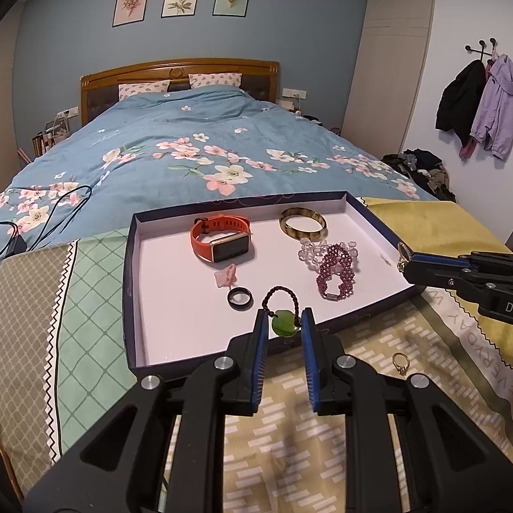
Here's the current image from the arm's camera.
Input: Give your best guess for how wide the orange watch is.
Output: 6.3 centimeters
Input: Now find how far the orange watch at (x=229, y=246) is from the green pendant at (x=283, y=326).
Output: 13.2 centimeters
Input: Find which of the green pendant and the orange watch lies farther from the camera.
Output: the orange watch
